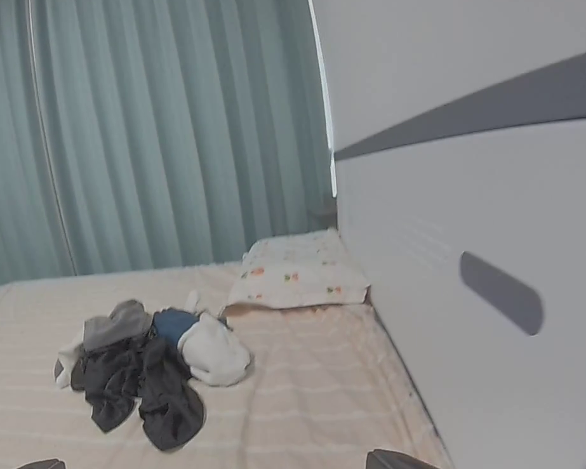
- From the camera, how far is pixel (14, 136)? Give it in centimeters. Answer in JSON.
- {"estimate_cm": 173}
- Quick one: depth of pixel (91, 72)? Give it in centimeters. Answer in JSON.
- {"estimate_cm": 169}
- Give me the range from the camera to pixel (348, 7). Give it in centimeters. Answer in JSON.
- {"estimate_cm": 89}
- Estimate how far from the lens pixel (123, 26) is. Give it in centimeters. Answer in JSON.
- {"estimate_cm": 165}
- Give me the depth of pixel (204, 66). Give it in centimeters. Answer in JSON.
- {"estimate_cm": 172}
